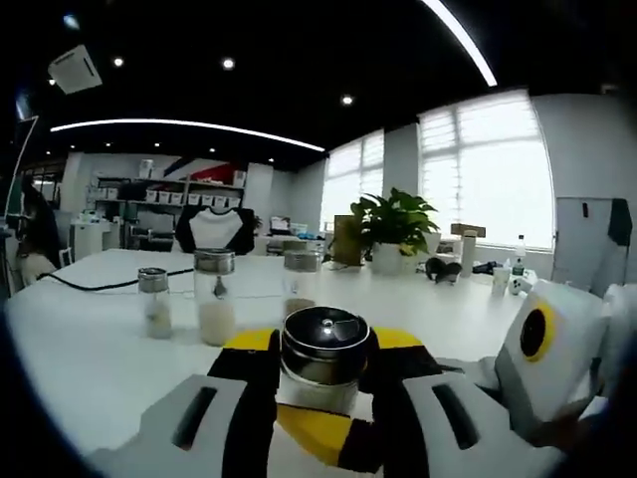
In the actual world, the spot at (338, 289) is how far from the spot at (435, 345) in centimetres? Just the number.
34
Estimate the distance between the camera and the spot at (346, 230). [centimetres] Just the number.
99
Which is farther away in this picture, the spot at (435, 345) or the spot at (338, 289)?
spot at (338, 289)
Where along the depth axis is the spot at (467, 157), counting from the camera in centimetres? Just the number.
186
depth check: the spot at (341, 261) vs the spot at (456, 187), which is farther
spot at (456, 187)
camera to the spot at (151, 272) distance pls
[centimetres] Just the number.
19
